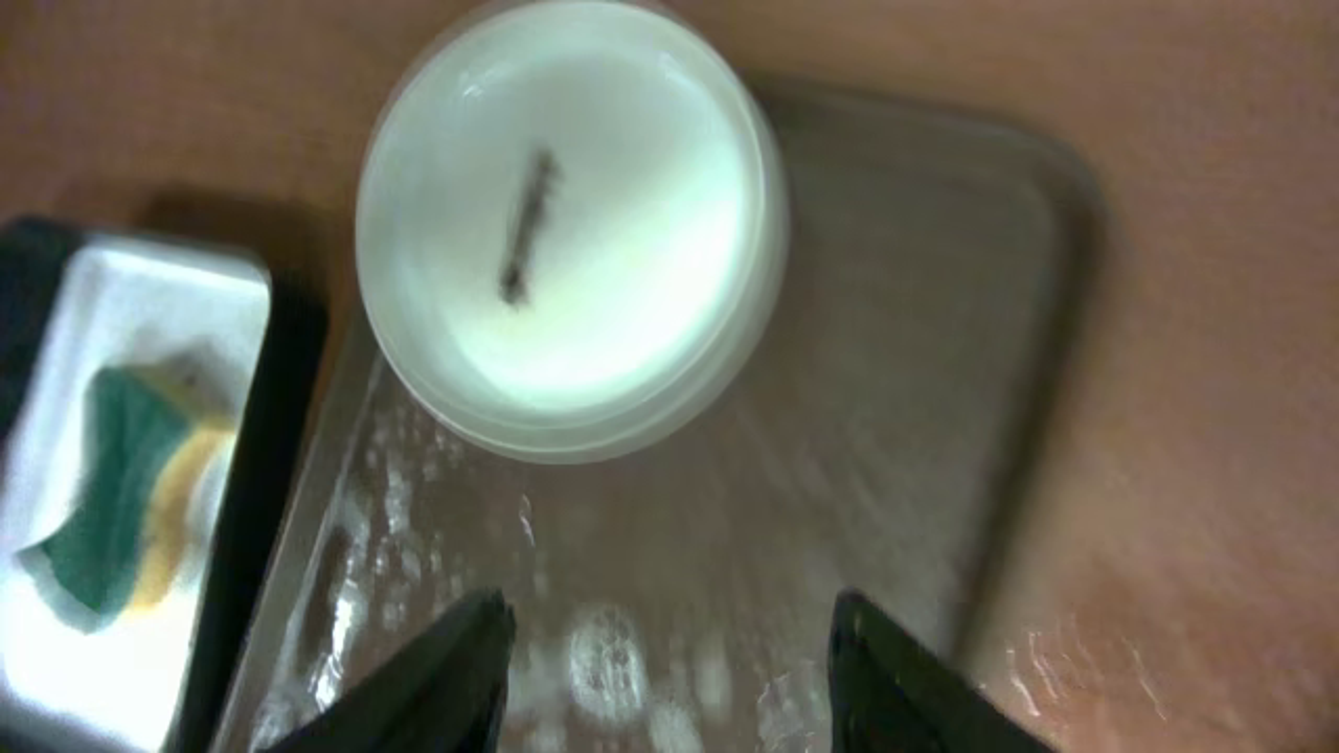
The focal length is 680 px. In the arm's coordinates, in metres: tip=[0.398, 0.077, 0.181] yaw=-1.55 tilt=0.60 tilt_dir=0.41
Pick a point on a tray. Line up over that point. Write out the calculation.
Tray: pixel (919, 358)
Spot straight below the gripper: (779, 514)
Offset right in the image ~ 0.055 m
Offset up in the image ~ 0.062 m
Image right, in the arm's axes = (cos(yaw), sin(yaw)) = (cos(-1.55), sin(-1.55)) = (0.021, -1.000)
Image up, in the arm's axes = (-sin(yaw), cos(yaw)) = (1.000, 0.021)
Move = offset right * image right + offset up * image up = 0.055 * (0.021, -1.000) + 0.062 * (1.000, 0.021) = (0.063, -0.054) m
New position = tip + move = (0.398, 0.077) + (0.063, -0.054) = (0.461, 0.023) m
Distance to move = sqrt(0.063**2 + (-0.054)**2) = 0.083 m
Lined up to begin with (within 0.02 m)? 0.083 >= 0.02, so no
